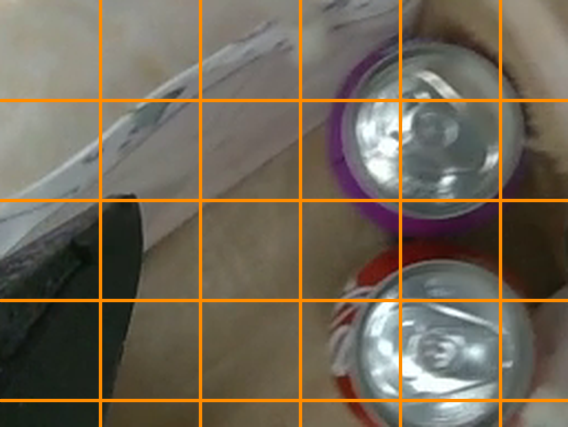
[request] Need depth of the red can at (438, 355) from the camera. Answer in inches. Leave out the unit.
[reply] 10.0
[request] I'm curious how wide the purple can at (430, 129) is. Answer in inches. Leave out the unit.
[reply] 2.4
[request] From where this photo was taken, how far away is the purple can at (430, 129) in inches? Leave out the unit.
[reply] 10.5
